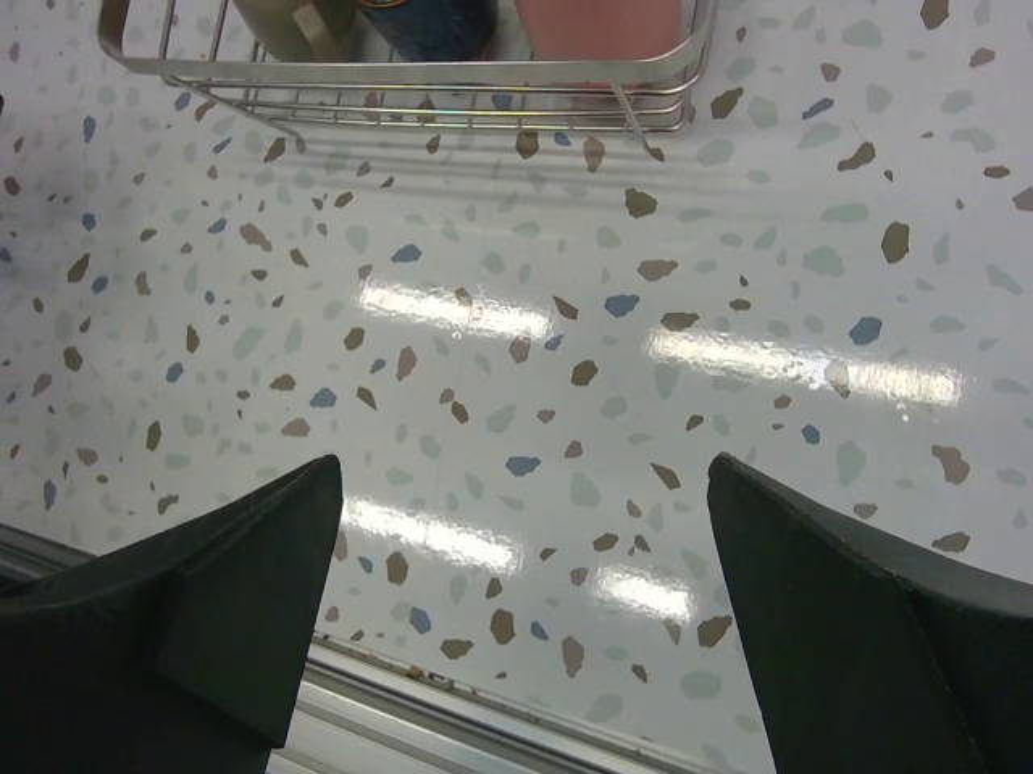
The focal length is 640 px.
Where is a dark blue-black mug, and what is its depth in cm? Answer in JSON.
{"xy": [428, 31], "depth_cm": 32.4}
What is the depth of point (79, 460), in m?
0.45
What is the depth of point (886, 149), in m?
0.31
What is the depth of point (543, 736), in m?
0.33
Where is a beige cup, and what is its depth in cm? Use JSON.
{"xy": [299, 31], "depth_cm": 35.3}
